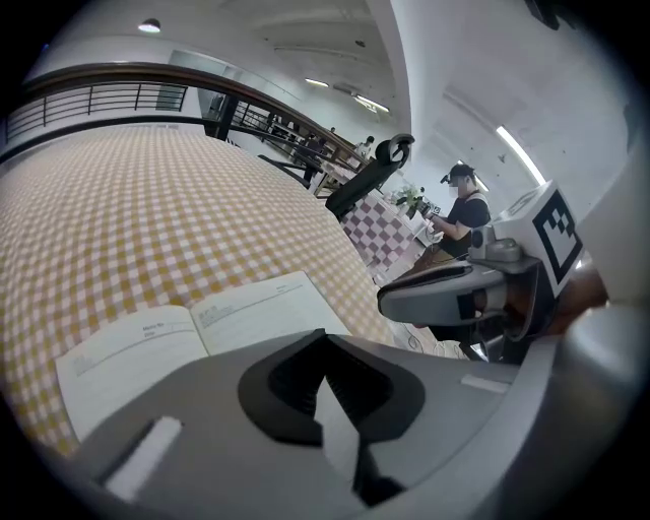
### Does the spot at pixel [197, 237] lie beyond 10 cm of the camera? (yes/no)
yes

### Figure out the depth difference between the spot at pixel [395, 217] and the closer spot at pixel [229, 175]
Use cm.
about 89.8 cm

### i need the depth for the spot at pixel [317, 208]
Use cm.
about 40.0 cm

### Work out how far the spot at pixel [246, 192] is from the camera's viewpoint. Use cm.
about 28.3 cm

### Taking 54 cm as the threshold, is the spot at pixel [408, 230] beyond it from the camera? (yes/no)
yes

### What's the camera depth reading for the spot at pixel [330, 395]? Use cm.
about 13.1 cm

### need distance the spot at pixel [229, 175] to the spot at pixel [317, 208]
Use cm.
about 23.3 cm

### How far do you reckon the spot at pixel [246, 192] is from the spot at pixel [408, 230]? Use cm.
about 124.5 cm

